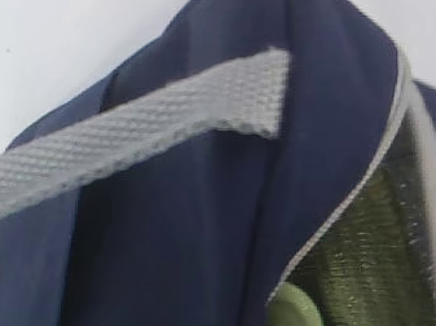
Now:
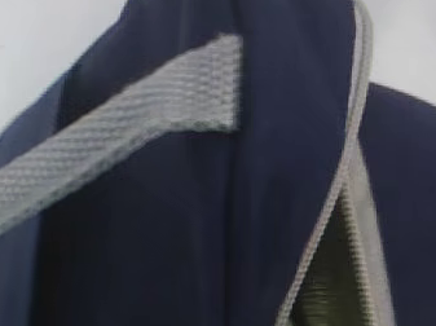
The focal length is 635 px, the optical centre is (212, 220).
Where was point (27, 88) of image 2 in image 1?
[50, 88]
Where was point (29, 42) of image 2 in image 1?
[50, 44]
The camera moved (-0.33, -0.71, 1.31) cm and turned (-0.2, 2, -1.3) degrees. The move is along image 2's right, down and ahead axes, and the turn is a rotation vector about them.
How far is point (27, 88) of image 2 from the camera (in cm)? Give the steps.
Same point in image 1: (50, 88)
Lens distortion: small
Without the rotation = (50, 88) rotated by (0.2, -2, 1.3) degrees = (29, 80)
Parallax in y = 80 − 88 = -8 px, too small to triangulate
Depth ≈ 32.6 cm
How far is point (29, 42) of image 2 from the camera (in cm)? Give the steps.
Same point in image 1: (50, 44)
Lens distortion: small
Without the rotation = (50, 44) rotated by (0.2, -2, 1.3) degrees = (30, 36)
Parallax in y = 36 − 42 = -6 px, too small to triangulate
Depth ≈ 33.3 cm
